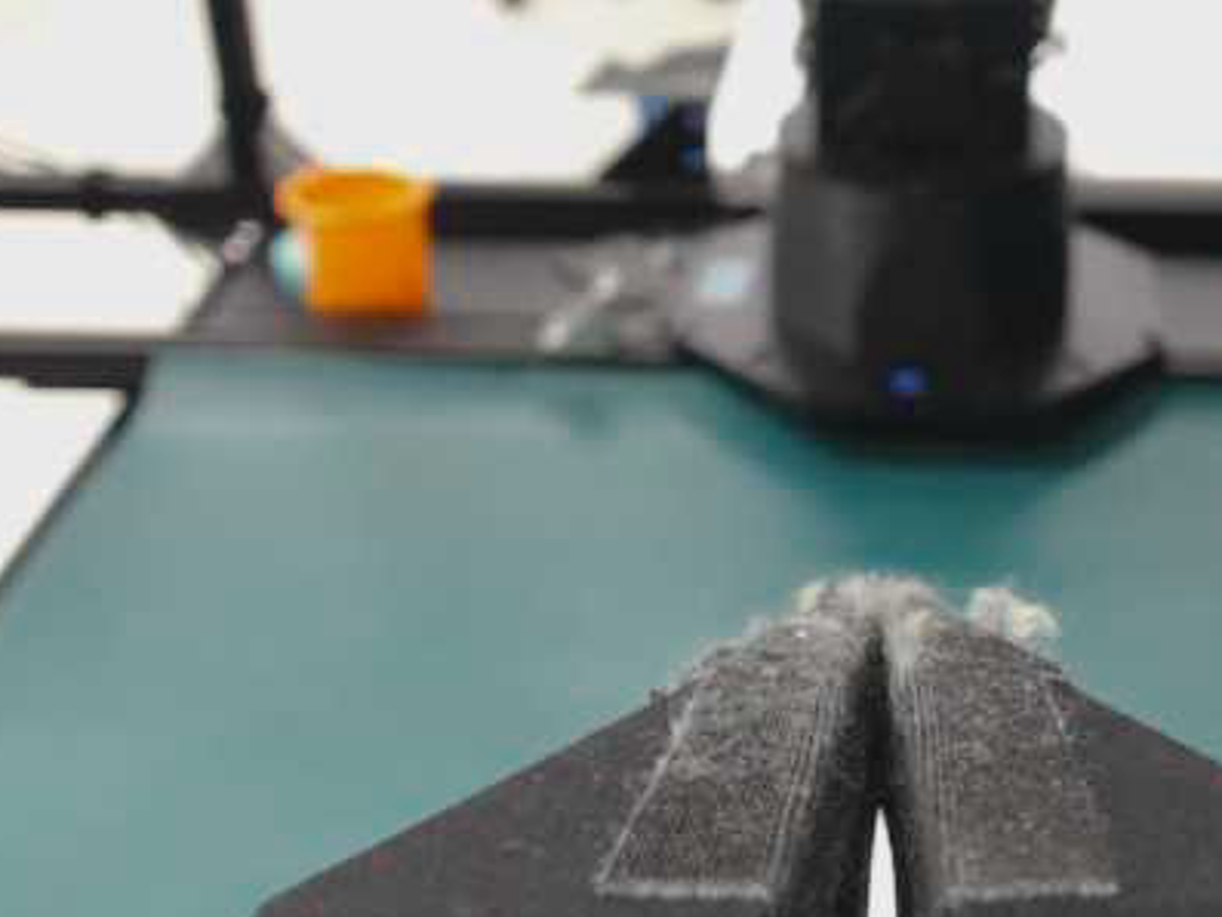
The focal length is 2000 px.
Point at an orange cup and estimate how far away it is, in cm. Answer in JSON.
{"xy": [364, 216], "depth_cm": 88.4}
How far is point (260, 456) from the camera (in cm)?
78.6
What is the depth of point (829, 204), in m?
0.788
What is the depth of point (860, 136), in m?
0.768
